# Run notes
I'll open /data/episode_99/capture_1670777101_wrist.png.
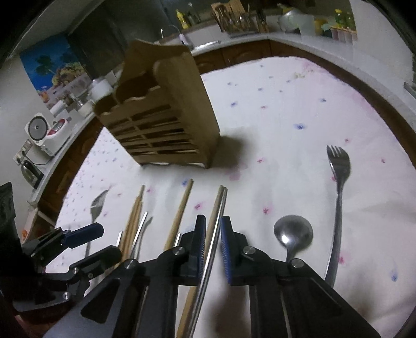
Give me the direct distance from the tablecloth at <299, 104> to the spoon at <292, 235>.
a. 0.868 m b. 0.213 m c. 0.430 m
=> b
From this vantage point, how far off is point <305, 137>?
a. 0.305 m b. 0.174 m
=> b
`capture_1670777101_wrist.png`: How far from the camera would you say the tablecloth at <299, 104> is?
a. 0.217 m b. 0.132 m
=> a
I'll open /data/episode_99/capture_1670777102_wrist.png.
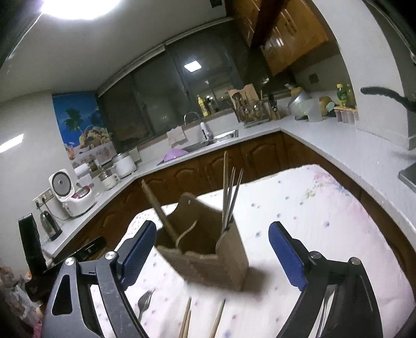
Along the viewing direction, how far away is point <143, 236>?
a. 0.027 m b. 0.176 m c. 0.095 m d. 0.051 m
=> c
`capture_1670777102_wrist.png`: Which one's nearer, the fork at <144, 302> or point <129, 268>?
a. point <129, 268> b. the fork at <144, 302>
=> a
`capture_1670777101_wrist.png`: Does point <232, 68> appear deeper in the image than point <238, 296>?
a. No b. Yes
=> b
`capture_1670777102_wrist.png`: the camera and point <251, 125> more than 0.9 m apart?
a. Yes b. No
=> a
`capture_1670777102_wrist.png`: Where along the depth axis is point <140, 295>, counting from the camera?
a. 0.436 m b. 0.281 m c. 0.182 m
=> b
